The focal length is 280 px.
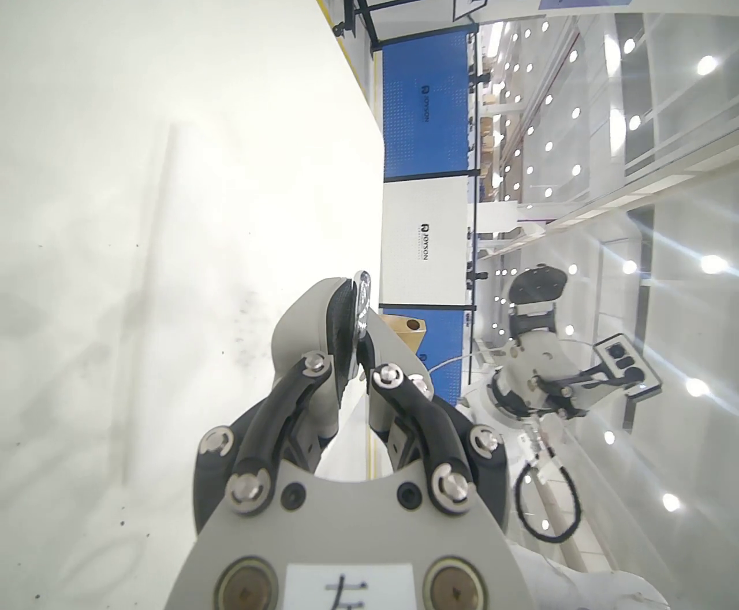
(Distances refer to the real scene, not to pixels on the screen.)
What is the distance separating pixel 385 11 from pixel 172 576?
3744 mm

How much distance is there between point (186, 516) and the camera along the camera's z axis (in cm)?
17.3

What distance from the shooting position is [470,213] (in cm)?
284.3

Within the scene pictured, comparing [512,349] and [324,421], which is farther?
[512,349]

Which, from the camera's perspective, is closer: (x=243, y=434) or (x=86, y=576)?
(x=243, y=434)

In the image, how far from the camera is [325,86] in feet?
1.035

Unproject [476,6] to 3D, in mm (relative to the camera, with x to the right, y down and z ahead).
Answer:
(920, -2349, 1974)

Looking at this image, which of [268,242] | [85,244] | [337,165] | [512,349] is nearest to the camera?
[85,244]

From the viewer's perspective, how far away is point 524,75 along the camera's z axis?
5.472 meters

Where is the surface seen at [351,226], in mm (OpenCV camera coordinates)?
(-12, -127, 443)

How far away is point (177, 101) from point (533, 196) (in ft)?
25.052

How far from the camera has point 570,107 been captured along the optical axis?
4.992 meters

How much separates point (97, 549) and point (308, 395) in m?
0.149

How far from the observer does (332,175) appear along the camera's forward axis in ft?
1.167

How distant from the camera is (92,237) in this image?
113 millimetres

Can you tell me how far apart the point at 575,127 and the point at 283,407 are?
23.949 ft

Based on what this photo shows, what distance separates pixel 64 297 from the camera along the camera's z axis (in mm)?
105

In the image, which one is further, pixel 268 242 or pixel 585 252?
pixel 585 252

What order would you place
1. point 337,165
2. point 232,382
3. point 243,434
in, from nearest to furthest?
point 243,434
point 232,382
point 337,165

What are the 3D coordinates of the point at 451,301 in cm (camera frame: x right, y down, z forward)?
(103.4, -4.8, 307.1)

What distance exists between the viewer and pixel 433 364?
3220 mm

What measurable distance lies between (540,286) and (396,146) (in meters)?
3.204

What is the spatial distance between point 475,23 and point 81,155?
3776mm
